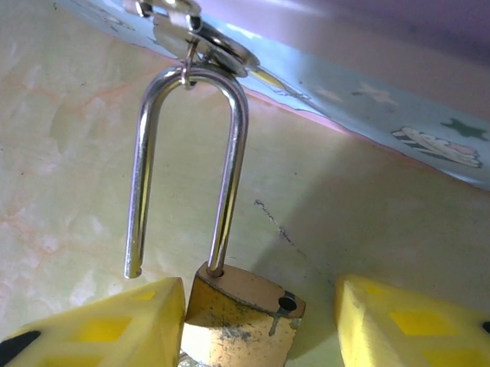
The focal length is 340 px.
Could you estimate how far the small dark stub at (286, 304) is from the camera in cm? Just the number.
9.1
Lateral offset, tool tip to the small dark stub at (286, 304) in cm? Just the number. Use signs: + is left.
-0.7
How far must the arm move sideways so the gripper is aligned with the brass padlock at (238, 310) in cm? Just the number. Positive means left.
0.6
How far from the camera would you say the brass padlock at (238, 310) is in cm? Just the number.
8.5
